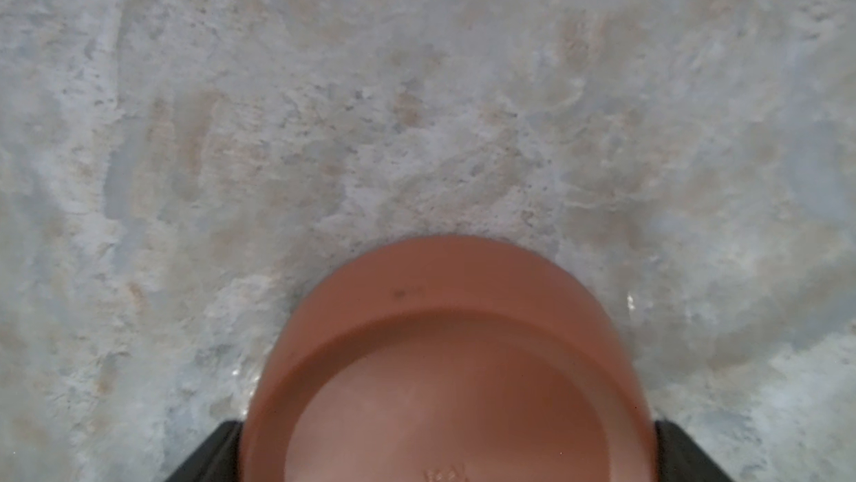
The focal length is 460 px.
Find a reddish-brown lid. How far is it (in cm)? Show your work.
Position in the image: (447, 459)
Endpoints: (248, 415), (649, 415)
Apparent size = 649 − 248 = 401 px
True size ≈ 6.8 cm
Distance = focal length × true size ÷ apparent size = 460 × 6.8 ÷ 401 = 7.8 cm
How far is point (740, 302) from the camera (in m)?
0.099
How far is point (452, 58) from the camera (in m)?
0.087
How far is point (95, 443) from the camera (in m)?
0.118
